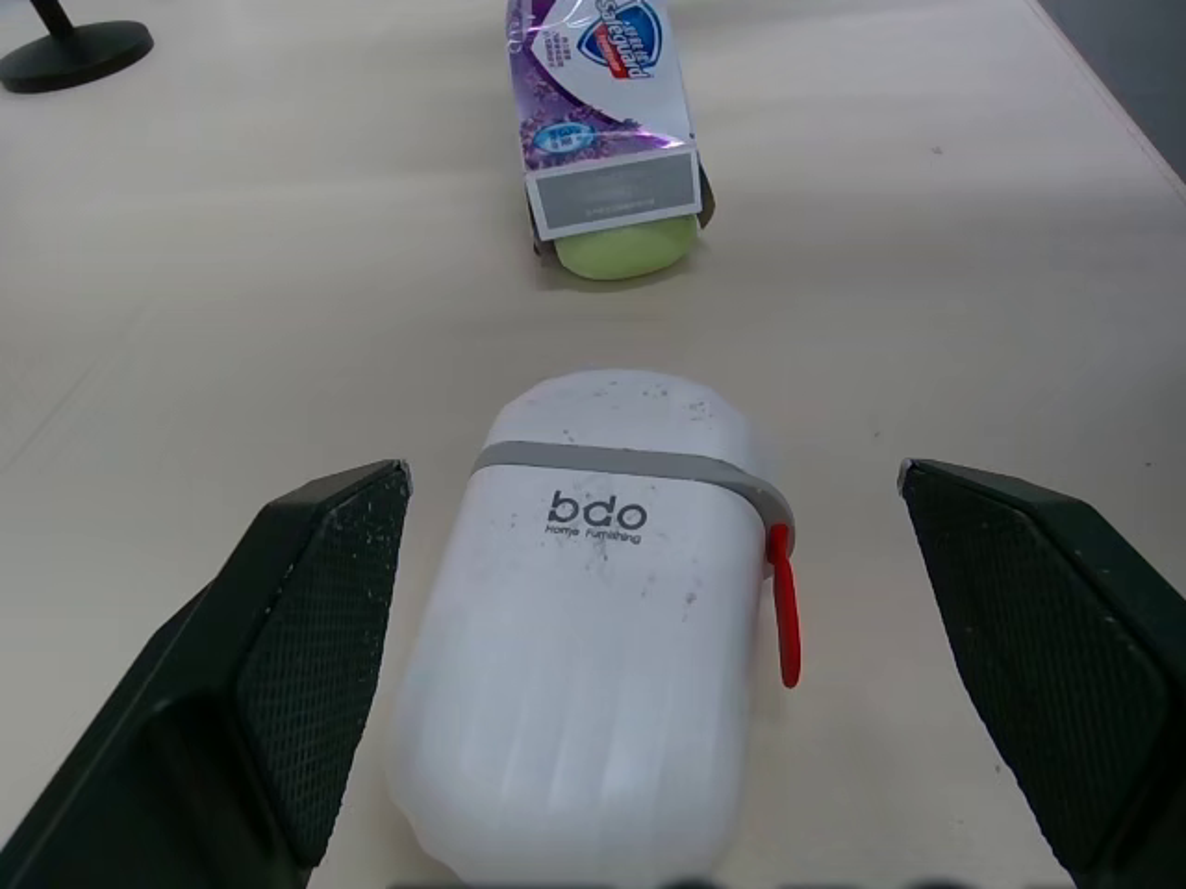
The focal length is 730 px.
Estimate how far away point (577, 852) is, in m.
0.11
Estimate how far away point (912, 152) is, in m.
0.29
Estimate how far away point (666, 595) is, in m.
0.13
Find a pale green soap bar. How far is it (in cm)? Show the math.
Pixel: (616, 250)
Edges: (563, 264), (696, 240)
Apparent span = √((696 − 563)² + (264 − 240)²) = 135 px
Real span ≈ 4.7 cm
Depth = focal length × real span ÷ apparent span = 730 × 4.7 ÷ 135 = 25.4 cm
